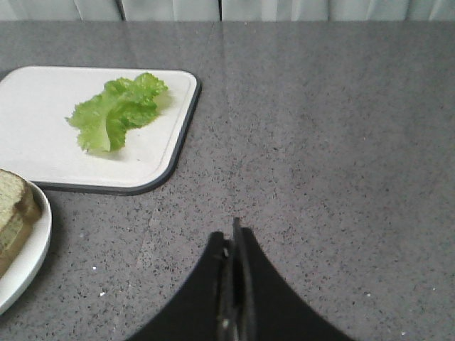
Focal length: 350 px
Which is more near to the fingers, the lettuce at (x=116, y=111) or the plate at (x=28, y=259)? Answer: the plate
